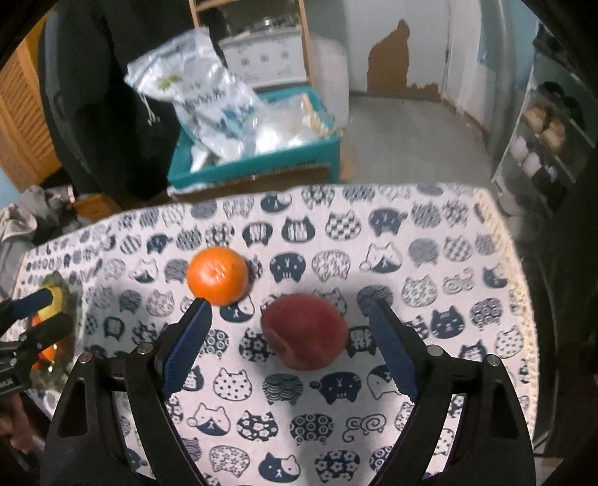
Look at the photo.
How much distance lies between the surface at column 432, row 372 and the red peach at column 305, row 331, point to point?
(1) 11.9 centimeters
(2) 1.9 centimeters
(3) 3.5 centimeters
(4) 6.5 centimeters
1
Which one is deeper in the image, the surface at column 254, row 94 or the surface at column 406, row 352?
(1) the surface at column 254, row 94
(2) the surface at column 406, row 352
1
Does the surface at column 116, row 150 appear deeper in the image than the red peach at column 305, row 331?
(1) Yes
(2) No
1
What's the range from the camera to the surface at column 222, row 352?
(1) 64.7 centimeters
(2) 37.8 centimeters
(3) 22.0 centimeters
3
